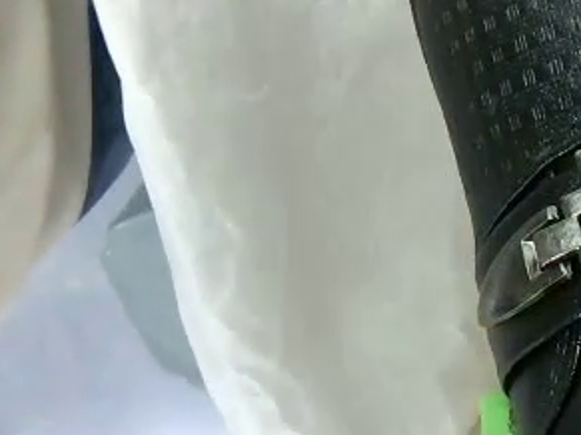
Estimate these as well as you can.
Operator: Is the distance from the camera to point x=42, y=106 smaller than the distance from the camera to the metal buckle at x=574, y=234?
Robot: No.
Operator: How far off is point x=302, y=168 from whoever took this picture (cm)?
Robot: Depth: 24.1 cm.
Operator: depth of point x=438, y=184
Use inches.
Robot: About 11.2 in.
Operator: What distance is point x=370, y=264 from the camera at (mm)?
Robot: I'd say 300 mm.
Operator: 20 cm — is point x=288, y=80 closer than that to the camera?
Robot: No.
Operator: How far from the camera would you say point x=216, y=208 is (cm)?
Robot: Point x=216, y=208 sits about 19.2 cm away.
